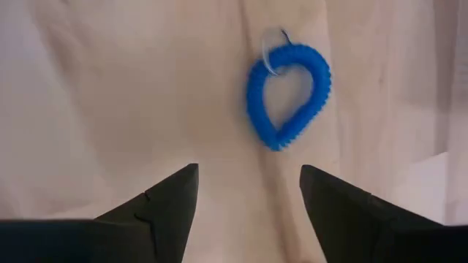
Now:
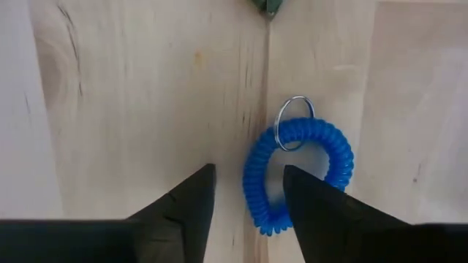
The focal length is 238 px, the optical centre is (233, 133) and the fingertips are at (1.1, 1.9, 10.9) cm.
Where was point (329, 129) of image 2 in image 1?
[307, 51]
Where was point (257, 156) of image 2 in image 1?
[254, 85]
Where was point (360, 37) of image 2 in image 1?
out of view
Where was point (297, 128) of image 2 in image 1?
[282, 55]
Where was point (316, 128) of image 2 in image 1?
[297, 53]
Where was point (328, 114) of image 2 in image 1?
[302, 37]
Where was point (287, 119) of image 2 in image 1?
[270, 48]
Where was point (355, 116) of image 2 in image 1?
[323, 34]
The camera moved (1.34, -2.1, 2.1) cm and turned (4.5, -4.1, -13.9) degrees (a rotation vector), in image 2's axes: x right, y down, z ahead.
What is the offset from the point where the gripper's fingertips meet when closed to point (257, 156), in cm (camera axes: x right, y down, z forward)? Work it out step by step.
In image 1: (254, 85)
Lens distortion: small
Without the rotation = (254, 85) rotated by (-4.5, 4.1, 13.9) degrees = (279, 112)
Parallax in y = 112 - 156 = -44 px
Pixels from centre = 112 - 133 = -21 px
Depth = (focal length * move down - pixels from centre * move ahead) / parallax = (238 * (-2.1) - (-21) * 2.1) / (-44) = (-499.8 - (-44.1)) / (-44) = -455.7 / (-44) = 10.4 cm
Right of the camera = (x - centre x) * depth / focal length = (257 - 233) * 10.4 / 238 = 1.0 cm
Down from the camera = (y - centre y) * depth / focal length = (156 - 133) * 10.4 / 238 = 1.0 cm
From the fingertips = (right, down, depth) - fingertips = (1.0, 1.0, 10.4) - (1.1, 1.9, 10.9) = (-0.1, -0.9, -0.5) cm
Would closing now pinch that exact spot? yes
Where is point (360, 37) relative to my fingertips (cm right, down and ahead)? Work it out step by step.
In image 1: out of view, so can't triangulate
Estimated depth: about 9.6 cm
Right of the camera = (x - centre x) * depth / focal length = (360 - 233) * 9.6 / 238 = 5.1 cm
Down from the camera = (y - centre y) * depth / focal length = (37 - 133) * 9.6 / 238 = -3.9 cm
From the fingertips = (right, down, depth) - fingertips = (5.1, -3.9, 9.6) - (1.1, 1.9, 10.9) = (4.0, -5.8, -1.3) cm
Would closing now pinch that exact spot? no
